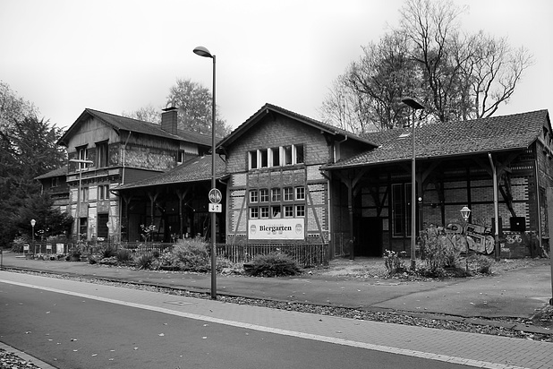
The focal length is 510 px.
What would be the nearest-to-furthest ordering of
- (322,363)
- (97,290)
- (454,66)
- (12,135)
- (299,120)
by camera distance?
(322,363), (97,290), (299,120), (454,66), (12,135)

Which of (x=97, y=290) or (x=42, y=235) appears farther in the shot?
(x=42, y=235)

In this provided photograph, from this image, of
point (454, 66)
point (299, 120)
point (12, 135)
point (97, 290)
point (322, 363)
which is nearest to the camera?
point (322, 363)

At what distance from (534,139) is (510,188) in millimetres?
2590

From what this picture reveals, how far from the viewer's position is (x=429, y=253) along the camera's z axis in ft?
54.5

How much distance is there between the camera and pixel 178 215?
38.2 metres

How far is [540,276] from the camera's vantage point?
51.8 ft

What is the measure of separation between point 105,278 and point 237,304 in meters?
9.17

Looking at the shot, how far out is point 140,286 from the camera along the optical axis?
56.0 ft

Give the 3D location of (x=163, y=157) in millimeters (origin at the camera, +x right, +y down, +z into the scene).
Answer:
(-9432, -2276, 42357)

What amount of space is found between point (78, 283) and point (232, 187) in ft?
43.8

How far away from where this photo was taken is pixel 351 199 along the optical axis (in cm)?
2526

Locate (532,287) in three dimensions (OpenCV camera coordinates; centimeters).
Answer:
(670, 270, 1324)

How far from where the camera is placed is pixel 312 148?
26954 mm

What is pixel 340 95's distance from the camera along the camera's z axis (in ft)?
146

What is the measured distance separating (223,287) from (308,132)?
13447 mm

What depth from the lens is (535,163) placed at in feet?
73.8

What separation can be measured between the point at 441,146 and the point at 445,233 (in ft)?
13.5

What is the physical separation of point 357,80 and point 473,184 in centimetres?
2108

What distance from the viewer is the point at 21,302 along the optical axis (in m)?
12.8

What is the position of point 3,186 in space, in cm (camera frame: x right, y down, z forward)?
(-2809, 23, 5234)

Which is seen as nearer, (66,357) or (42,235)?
(66,357)

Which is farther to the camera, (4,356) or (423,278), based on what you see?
(423,278)
